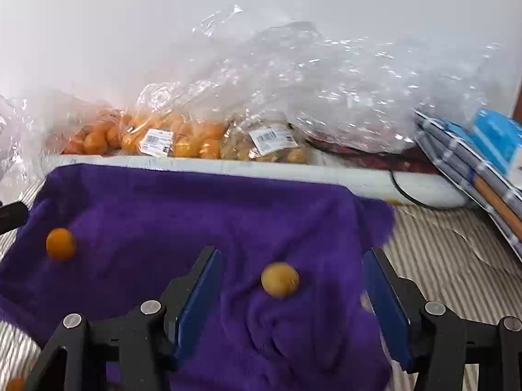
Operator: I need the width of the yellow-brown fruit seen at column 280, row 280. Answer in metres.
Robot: Close to 0.029 m.
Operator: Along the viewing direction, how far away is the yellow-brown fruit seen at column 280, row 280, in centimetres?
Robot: It's roughly 19.7 cm from the lens.
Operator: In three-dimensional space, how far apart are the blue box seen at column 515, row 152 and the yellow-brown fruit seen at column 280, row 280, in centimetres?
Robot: It's about 30.1 cm.
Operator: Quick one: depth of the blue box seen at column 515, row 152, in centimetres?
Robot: Roughly 25.7 cm from the viewpoint.
